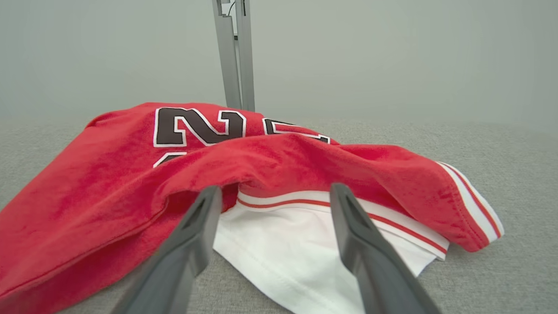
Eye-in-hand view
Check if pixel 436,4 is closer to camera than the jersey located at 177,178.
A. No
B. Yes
A.
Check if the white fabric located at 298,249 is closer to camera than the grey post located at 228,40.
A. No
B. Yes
B.
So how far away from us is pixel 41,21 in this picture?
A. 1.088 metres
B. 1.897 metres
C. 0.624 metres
C.
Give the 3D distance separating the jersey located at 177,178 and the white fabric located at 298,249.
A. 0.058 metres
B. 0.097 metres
B.
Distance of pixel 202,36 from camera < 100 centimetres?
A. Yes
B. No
A.
